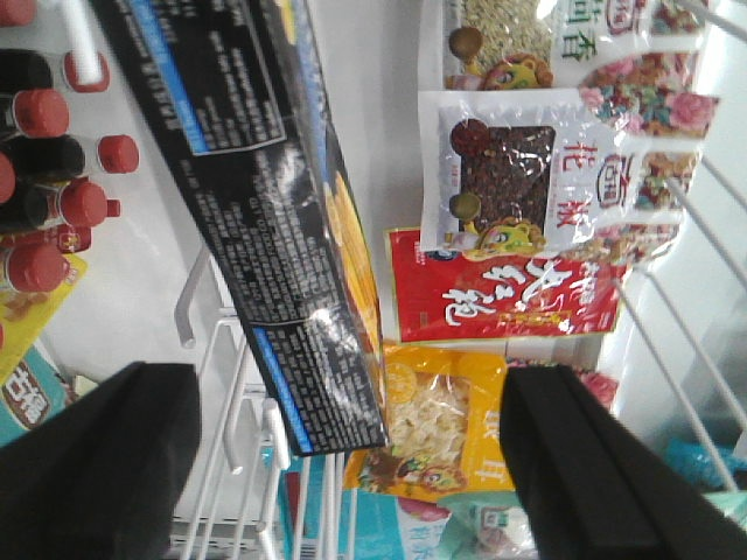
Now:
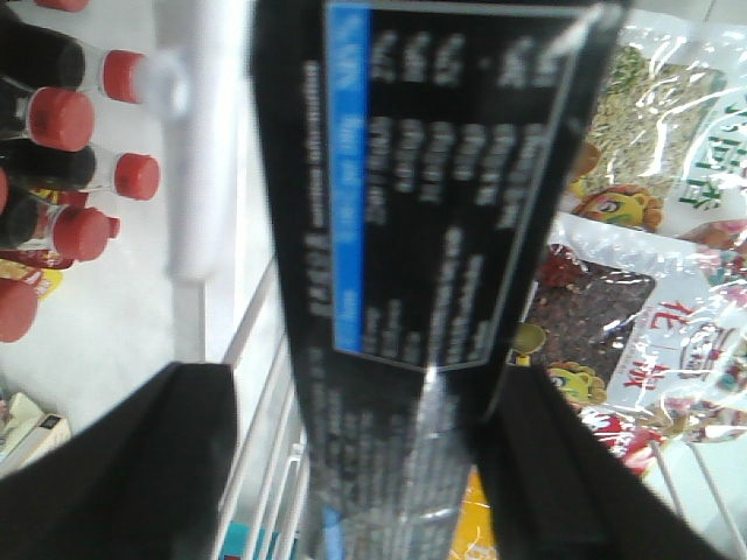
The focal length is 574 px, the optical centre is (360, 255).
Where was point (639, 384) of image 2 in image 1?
[569, 222]
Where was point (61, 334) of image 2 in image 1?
[100, 316]
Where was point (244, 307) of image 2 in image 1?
hidden
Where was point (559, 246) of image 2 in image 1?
[467, 119]
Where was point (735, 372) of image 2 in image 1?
[648, 192]
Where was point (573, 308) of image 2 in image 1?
[495, 170]
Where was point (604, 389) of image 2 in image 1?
[541, 234]
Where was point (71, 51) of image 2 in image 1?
[36, 61]
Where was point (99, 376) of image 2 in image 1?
[142, 346]
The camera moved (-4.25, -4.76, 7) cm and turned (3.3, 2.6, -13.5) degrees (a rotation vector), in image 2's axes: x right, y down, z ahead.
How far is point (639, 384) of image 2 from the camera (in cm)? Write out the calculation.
Match in image 1: (569, 222)
Lens distortion: small
Corrected for the turn = (569, 222) rotated by (-3.3, -2.6, 13.5) degrees = (538, 301)
Disparity in x = 538 - 639 = -101 px
Pixels from centre = 538 - 360 = 178 px
Depth = (focal length * move right - pixels from centre * move ahead) / disparity = (574 * (-4.25) - 178 * 7) / (-101) = (-2439.5 - 1246) / (-101) = -3685.5 / (-101) = 36.5 cm
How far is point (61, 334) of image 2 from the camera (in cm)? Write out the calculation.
Match in image 1: (100, 316)
Lens distortion: small
Corrected for the turn = (100, 316) rotated by (-3.3, -2.6, 13.5) degrees = (56, 284)
Disparity in y = 284 - 334 = -50 px
Pixels from centre = 284 - 255 = 29 px
Depth = (focal length * move down - pixels from centre * move ahead) / disparity = (574 * (-4.76) - 29 * 7) / (-50) = (-2732.24 - 203) / (-50) = -2935.24 / (-50) = 58.7 cm
